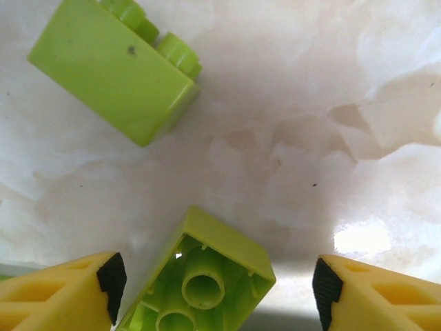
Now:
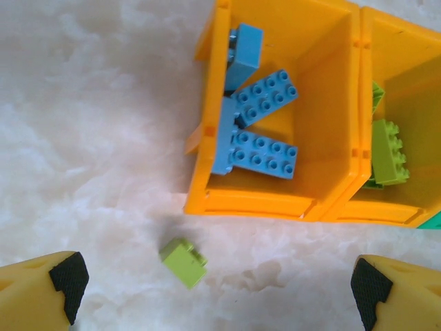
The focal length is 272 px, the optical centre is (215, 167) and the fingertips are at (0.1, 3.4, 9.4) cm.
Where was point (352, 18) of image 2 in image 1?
out of view
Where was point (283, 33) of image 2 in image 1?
out of view
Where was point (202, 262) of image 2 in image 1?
[172, 56]
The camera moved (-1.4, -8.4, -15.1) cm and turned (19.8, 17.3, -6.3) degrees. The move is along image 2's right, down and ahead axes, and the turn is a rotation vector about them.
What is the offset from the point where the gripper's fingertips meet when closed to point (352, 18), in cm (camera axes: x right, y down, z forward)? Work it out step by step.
Same point in image 1: out of view, so can't triangulate
Depth ≈ 21.4 cm
Right of the camera ≈ 10.9 cm
Down from the camera ≈ -11.9 cm
Offset = (right, down, depth) - fingertips = (10.9, -11.9, 21.4) - (0.1, 3.4, 9.4) = (10.8, -15.3, 12.0) cm
Would the fingertips close on that exact spot? no
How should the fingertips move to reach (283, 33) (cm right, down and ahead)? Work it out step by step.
Same point in image 1: out of view, so can't triangulate
Depth ≈ 24.7 cm
Right of the camera = (x - centre x) · depth / focal length = (283 - 215) · 24.7 / 272 = 6.2 cm
Down from the camera = (y - centre y) · depth / focal length = (33 - 167) · 24.7 / 272 = -12.2 cm
Offset = (right, down, depth) - fingertips = (6.2, -12.2, 24.7) - (0.1, 3.4, 9.4) = (6.1, -15.6, 15.3) cm
Would the fingertips close on that exact spot? no
